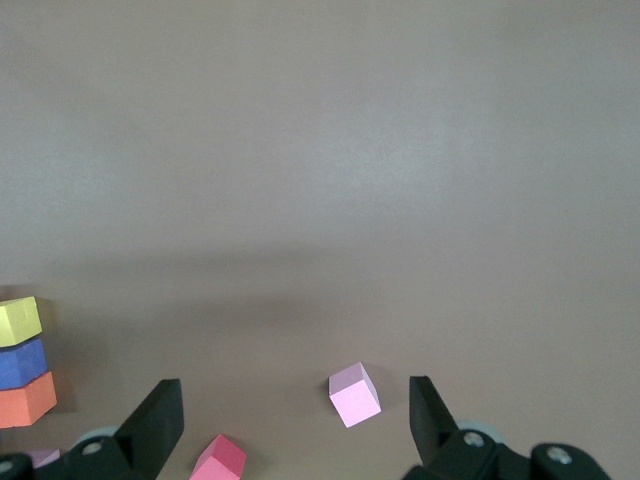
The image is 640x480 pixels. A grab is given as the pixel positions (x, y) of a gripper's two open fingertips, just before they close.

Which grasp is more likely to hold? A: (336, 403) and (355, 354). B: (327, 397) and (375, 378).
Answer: B

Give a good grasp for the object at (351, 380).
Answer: [[327, 395], [380, 391]]

